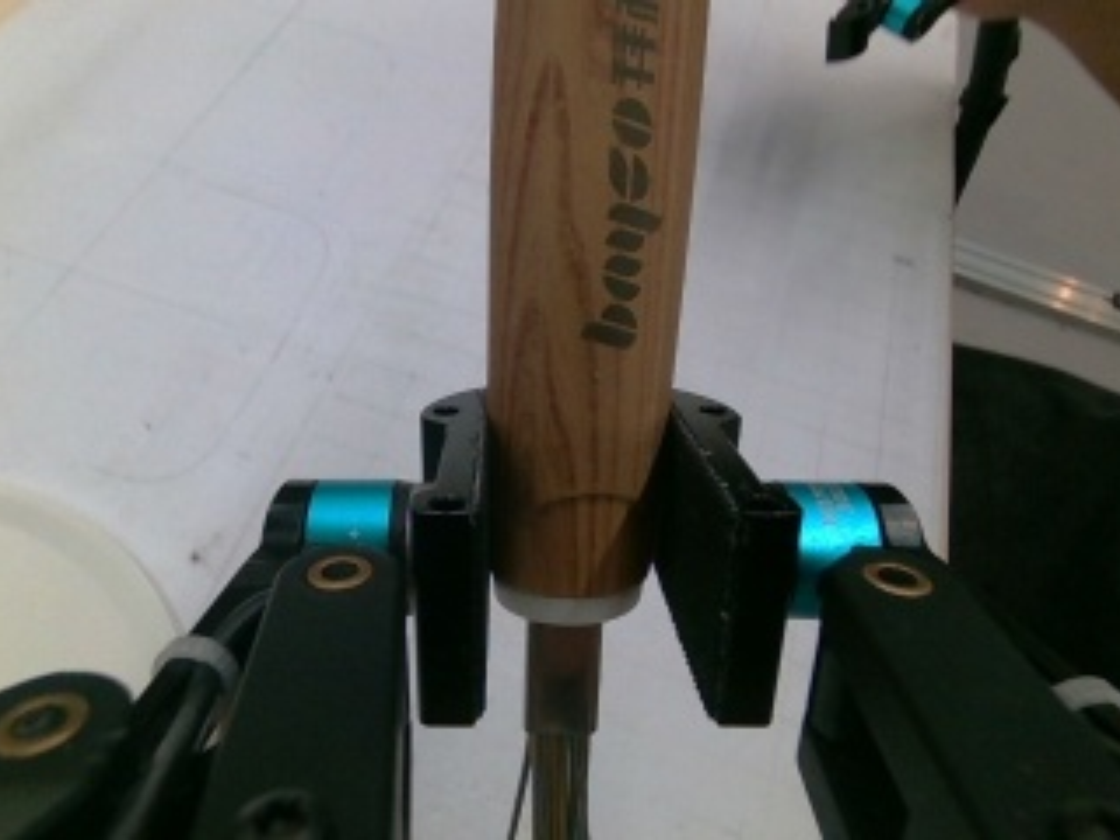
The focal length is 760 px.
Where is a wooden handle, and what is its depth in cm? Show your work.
Pixel: (596, 57)
Edges: (492, 304), (678, 314)
Size in the image = √((678 − 492)² + (314 − 304)²) = 186 px
True size ≈ 2.0 cm
Distance = focal length × true size ÷ size in the image = 760 × 2.0 ÷ 186 = 8.2 cm
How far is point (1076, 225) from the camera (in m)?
1.39
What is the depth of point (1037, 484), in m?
0.40
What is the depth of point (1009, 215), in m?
1.39
